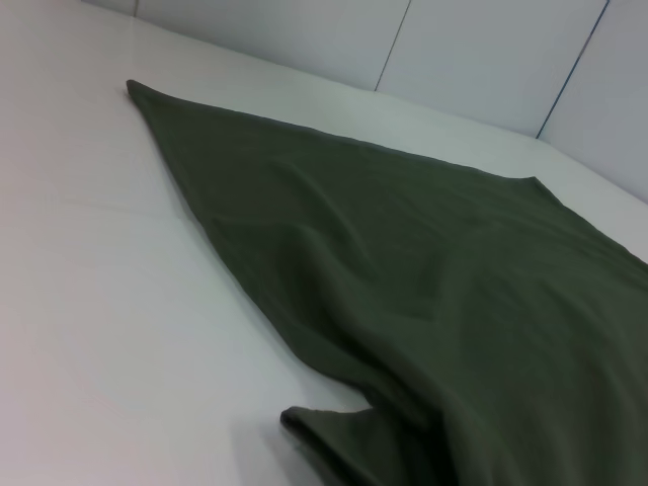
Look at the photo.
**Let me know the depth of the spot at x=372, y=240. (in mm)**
451

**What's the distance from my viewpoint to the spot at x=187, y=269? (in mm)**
325

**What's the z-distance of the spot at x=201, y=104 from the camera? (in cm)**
59.7

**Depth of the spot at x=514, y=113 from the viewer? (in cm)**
116.4

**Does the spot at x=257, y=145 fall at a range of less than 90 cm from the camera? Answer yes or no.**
yes

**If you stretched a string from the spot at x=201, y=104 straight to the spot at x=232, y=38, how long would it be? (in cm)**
34.7

